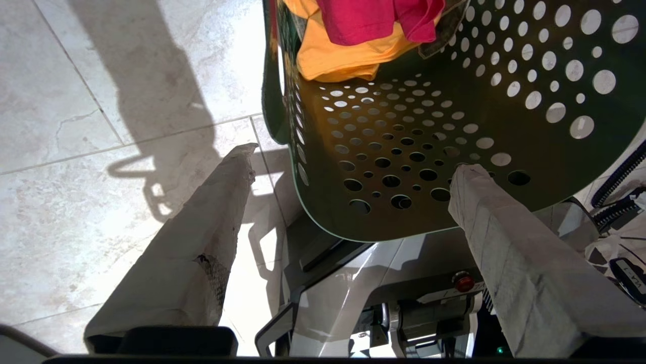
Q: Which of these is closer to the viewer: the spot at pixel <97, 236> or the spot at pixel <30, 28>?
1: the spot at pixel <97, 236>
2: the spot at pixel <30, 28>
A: 2
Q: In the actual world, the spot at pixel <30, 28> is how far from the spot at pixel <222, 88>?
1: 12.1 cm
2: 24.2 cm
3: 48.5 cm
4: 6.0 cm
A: 2
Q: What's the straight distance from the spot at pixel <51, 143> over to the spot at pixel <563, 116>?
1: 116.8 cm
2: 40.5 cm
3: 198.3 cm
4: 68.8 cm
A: 4
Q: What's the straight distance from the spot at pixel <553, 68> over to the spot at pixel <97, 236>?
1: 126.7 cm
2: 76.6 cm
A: 2
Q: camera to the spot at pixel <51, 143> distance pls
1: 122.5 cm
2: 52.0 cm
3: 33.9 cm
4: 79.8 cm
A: 2
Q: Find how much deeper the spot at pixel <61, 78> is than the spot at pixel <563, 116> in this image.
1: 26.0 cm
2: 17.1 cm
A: 2
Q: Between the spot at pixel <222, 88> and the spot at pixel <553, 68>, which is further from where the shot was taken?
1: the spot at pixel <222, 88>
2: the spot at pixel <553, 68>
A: 1
